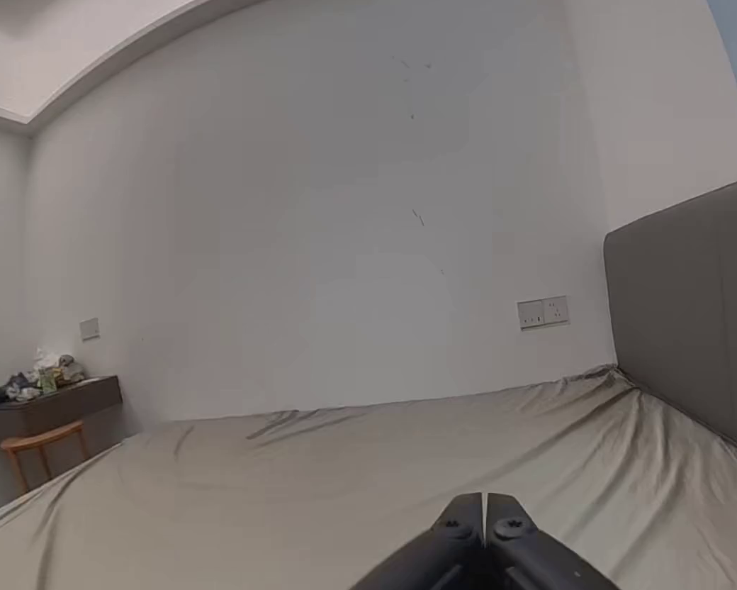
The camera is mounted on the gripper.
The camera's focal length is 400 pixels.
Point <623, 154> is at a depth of 102 cm.
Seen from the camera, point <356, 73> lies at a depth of 149 cm.
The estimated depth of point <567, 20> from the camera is 126 cm.
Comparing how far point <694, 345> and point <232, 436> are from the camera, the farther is point <232, 436>.
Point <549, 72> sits 129 cm from the camera.
